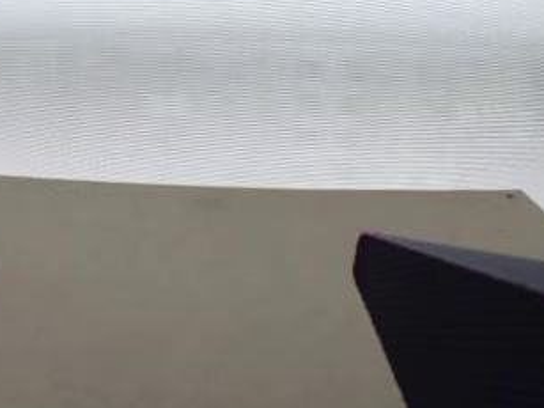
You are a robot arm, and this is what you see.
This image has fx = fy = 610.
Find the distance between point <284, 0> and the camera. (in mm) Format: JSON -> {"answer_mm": 596}
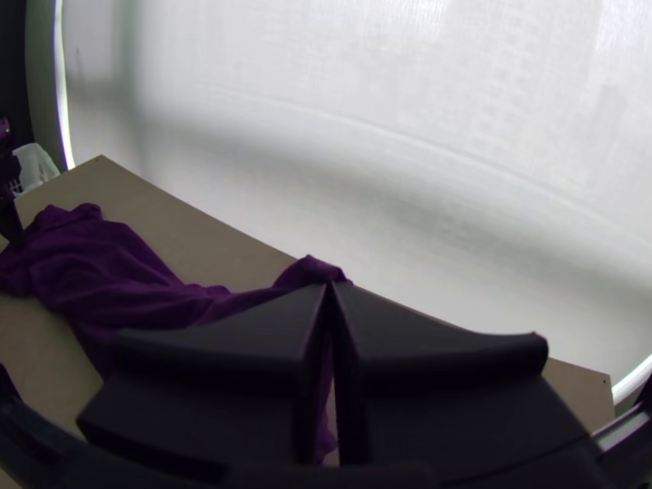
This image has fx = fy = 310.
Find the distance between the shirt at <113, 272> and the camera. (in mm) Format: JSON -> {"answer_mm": 336}
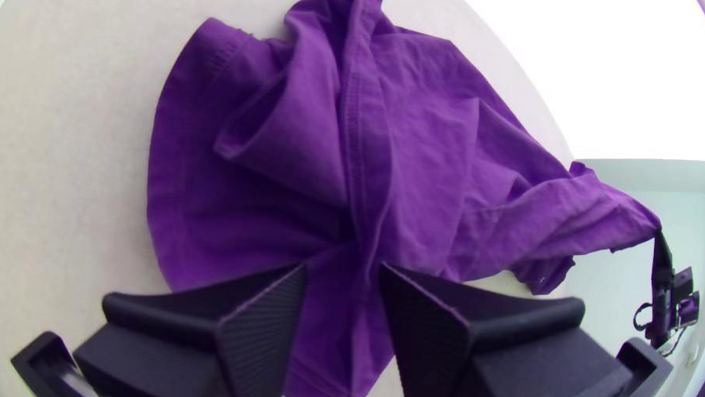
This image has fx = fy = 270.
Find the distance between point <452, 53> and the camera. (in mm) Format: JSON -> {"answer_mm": 190}
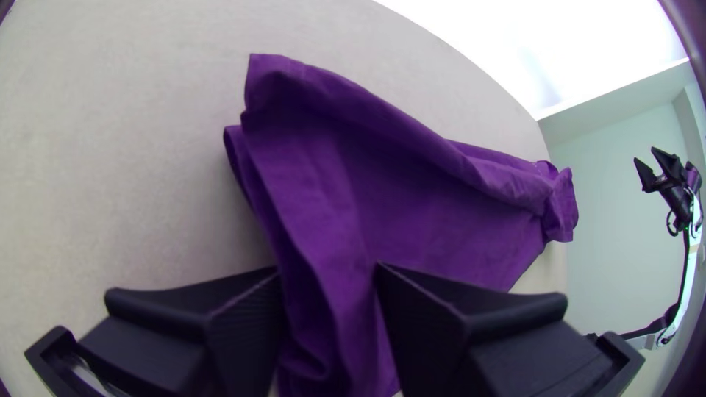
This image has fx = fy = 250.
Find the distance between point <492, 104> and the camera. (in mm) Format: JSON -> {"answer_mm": 337}
